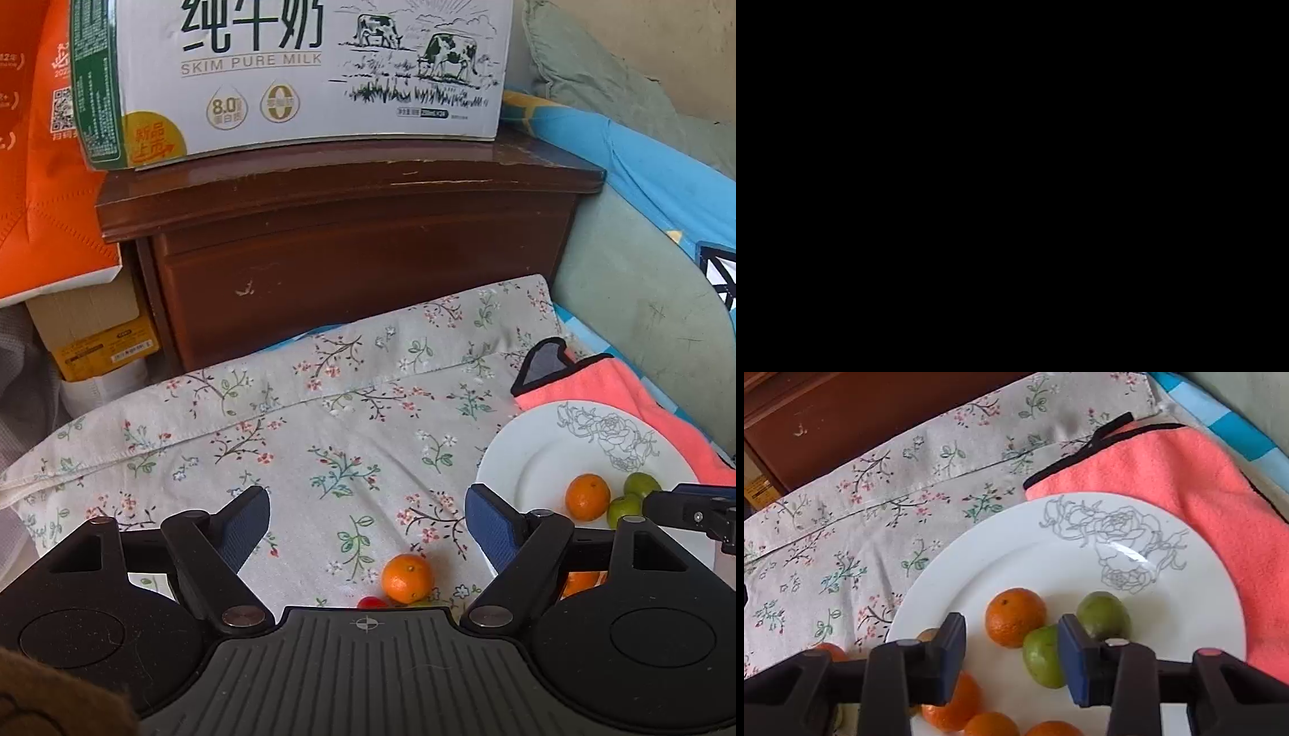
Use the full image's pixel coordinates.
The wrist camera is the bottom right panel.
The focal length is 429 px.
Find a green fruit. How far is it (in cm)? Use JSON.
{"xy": [1043, 656], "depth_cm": 19.7}
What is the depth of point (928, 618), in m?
0.263
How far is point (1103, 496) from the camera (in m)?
0.266
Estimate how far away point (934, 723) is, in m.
0.201
